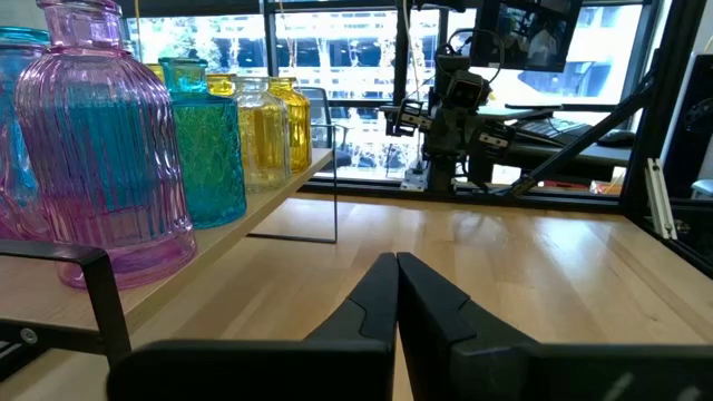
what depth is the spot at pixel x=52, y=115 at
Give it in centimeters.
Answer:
14.8 cm
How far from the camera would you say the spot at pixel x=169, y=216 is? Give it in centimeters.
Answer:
18.3 cm
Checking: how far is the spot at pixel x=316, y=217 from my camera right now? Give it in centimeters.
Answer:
66.2 cm
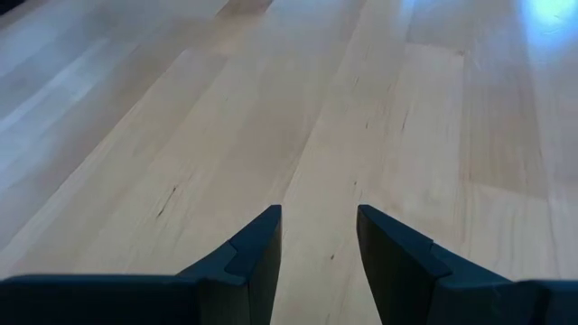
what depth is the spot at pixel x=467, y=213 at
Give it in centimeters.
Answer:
16.3 cm
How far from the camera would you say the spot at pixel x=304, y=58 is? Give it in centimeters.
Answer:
24.9 cm
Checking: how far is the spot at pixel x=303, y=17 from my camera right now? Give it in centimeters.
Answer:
28.7 cm
